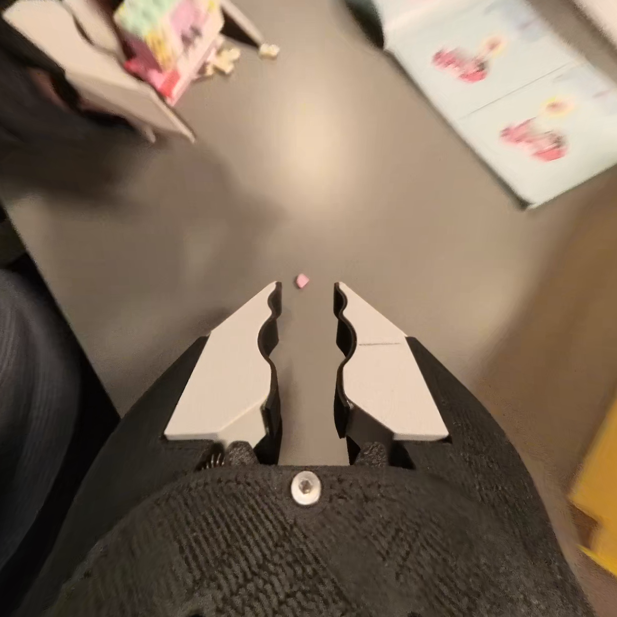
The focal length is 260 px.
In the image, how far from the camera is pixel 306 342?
0.604 feet

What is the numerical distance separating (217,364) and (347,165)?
201 millimetres

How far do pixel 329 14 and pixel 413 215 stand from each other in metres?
0.24

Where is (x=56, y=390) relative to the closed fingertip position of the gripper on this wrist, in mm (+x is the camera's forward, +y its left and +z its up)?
(73, 219, -85)

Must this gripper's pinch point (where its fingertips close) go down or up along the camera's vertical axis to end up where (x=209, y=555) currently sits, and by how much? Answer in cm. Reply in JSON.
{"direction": "down", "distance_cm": 5.4}

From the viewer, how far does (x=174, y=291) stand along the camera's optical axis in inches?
7.97

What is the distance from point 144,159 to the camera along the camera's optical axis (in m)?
0.23

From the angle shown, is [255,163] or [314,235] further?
[255,163]

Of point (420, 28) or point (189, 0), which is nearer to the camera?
point (189, 0)

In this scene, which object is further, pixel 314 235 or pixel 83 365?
pixel 83 365

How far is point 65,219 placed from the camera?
227mm

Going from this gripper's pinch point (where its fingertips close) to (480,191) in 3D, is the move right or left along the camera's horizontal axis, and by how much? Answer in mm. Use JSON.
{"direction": "right", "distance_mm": 134}

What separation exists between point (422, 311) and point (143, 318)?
0.682 ft

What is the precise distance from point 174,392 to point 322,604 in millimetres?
58

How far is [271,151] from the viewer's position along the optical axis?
8.89 inches

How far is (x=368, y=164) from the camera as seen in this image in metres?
0.21

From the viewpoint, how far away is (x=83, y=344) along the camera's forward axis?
0.20 meters

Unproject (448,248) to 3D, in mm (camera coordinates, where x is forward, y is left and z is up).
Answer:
(191, -104, 44)

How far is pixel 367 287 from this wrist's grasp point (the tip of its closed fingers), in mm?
57

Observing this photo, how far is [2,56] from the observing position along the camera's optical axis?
17.6cm

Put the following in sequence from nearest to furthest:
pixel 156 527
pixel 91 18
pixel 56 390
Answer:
pixel 156 527 → pixel 91 18 → pixel 56 390

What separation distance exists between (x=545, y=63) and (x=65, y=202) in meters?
0.44

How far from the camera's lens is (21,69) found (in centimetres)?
18.0

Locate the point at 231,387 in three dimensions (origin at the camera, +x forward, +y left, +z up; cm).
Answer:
(7.6, 2.2, -2.3)

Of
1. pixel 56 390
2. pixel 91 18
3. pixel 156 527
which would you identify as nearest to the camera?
pixel 156 527

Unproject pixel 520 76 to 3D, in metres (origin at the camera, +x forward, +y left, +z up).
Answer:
(0.221, -0.181, 0.198)

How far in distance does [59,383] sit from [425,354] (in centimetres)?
30.0
